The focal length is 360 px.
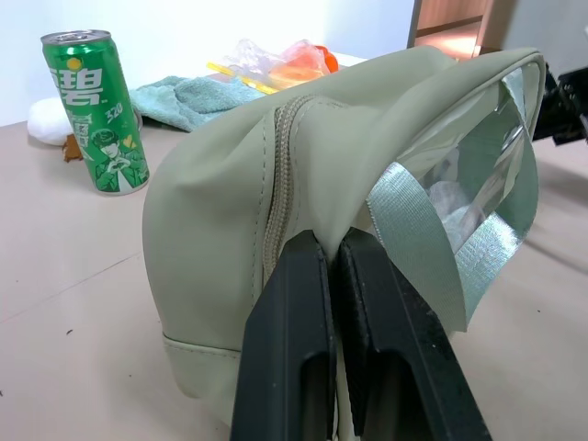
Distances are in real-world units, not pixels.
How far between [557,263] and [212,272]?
0.28 m

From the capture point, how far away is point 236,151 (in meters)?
0.11

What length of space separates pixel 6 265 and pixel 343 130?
29.7cm

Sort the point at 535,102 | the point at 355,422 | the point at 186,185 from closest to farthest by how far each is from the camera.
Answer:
the point at 355,422 → the point at 186,185 → the point at 535,102

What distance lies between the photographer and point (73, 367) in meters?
0.20

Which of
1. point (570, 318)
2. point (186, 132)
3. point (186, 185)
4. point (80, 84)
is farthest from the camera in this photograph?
point (186, 132)

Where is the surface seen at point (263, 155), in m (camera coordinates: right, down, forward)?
(-0.009, -0.019, 0.107)

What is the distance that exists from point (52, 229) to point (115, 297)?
0.389 feet

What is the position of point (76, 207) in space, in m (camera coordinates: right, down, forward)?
(-0.208, -0.013, 0.342)

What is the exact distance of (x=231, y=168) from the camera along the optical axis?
11.0cm

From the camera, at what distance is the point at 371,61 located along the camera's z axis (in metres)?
0.16

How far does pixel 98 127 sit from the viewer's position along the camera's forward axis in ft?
1.02

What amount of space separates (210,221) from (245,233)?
0.040 ft

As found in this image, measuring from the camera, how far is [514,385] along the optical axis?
19.5 centimetres

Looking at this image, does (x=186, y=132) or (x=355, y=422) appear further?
(x=186, y=132)

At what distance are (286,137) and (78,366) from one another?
0.19 metres

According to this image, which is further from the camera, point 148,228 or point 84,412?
point 84,412

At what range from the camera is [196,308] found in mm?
128

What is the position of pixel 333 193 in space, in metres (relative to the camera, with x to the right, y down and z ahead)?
(0.010, -0.007, 0.095)

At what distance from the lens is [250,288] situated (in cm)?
12.0

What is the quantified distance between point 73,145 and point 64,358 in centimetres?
28.5

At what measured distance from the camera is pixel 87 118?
12.05 inches

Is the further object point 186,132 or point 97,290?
point 186,132
